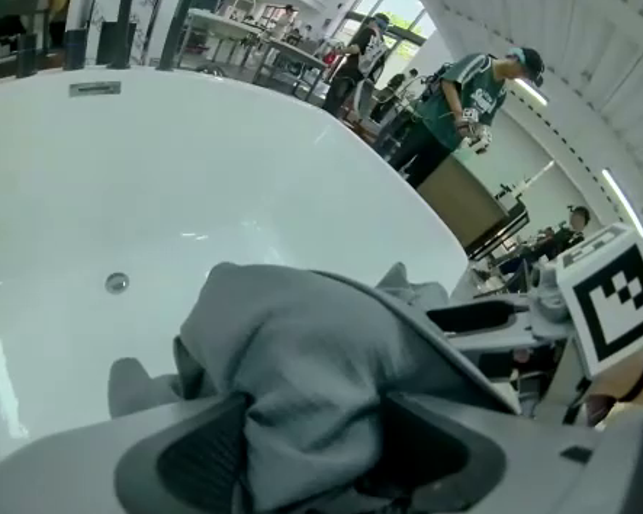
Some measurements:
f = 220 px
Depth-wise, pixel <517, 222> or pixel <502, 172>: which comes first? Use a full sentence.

Comparing how far pixel <517, 222> and pixel <502, 172> are from the camera, the nearer is pixel <517, 222>.

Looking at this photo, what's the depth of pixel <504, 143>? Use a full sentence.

From where the picture was taken, pixel <504, 143> is about 355.1 centimetres away.

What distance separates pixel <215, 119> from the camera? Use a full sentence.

In camera coordinates, pixel <215, 119> has a depth of 49.9 centimetres.

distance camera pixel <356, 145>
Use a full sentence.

The distance from the camera to pixel <356, 145> comes out to 69.7 centimetres.

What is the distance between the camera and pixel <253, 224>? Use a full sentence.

Judging by eye, pixel <253, 224> is 79.8 centimetres from the camera.

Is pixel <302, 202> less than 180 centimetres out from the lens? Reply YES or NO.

YES

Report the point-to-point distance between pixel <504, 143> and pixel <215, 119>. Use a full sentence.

Pixel <504, 143> and pixel <215, 119> sit about 540.9 centimetres from each other.

